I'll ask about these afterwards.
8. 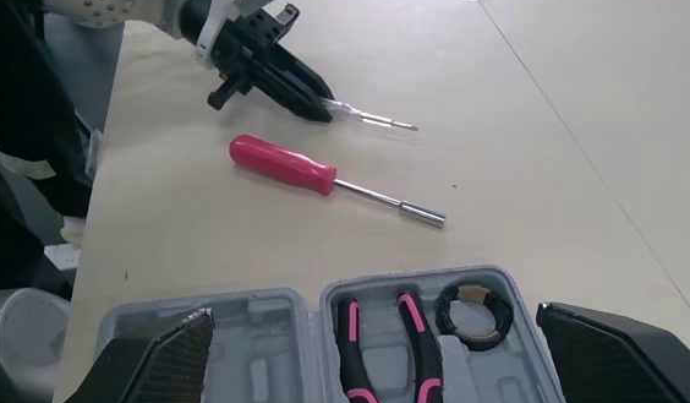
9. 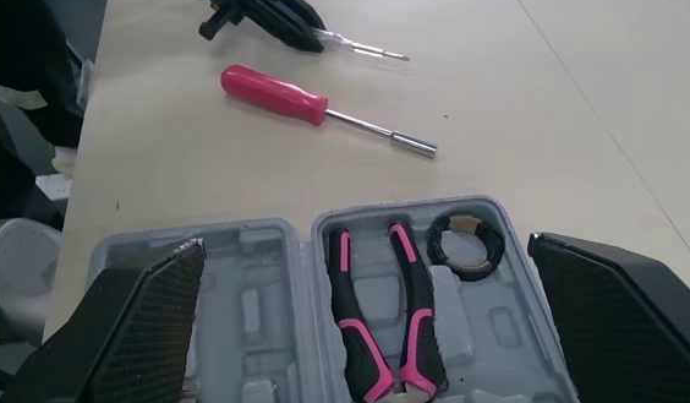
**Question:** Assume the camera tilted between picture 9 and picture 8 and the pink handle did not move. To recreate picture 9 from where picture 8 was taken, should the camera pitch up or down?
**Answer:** Down.

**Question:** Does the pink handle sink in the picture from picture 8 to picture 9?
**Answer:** No.

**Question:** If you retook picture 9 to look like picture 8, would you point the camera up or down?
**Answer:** Up.

